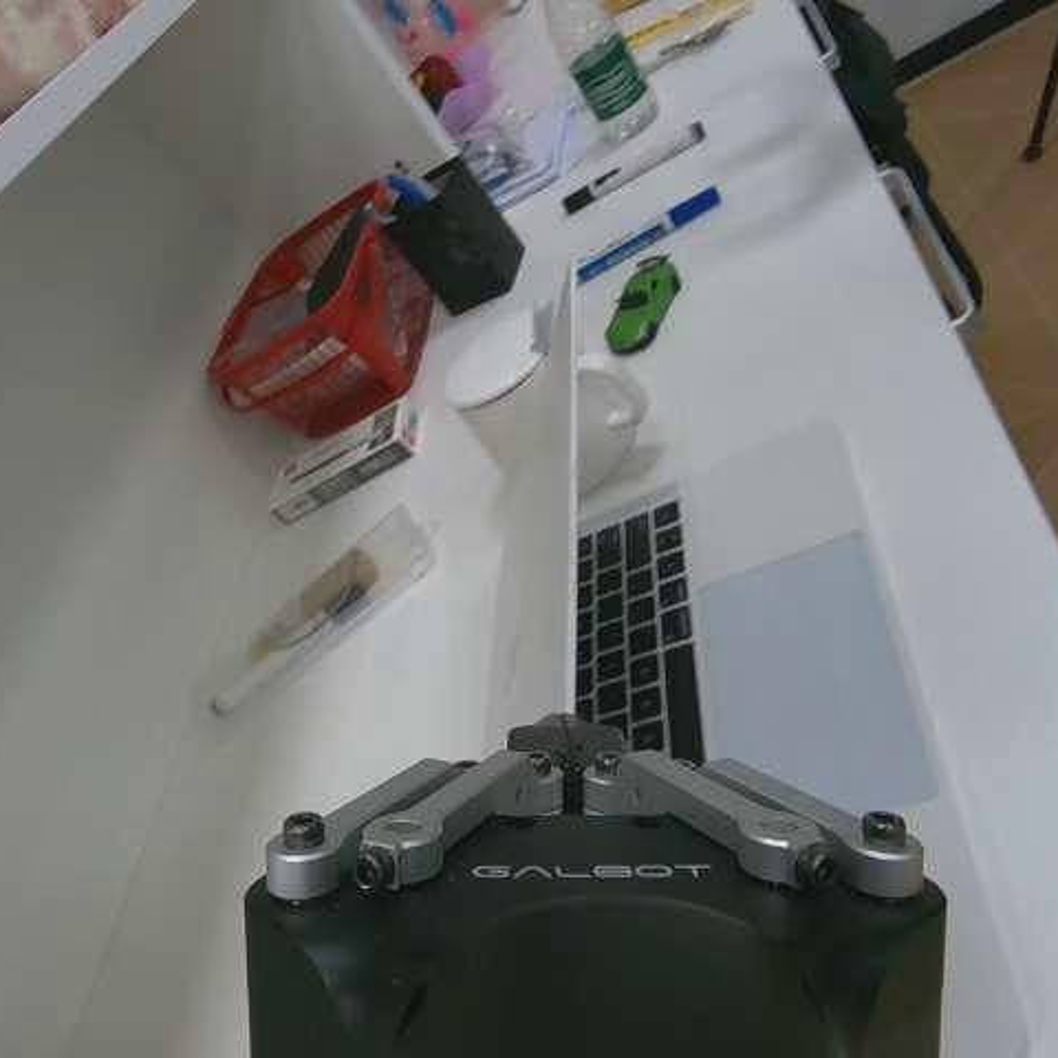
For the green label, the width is 5.3 centimeters.
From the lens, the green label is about 81.7 centimeters away.
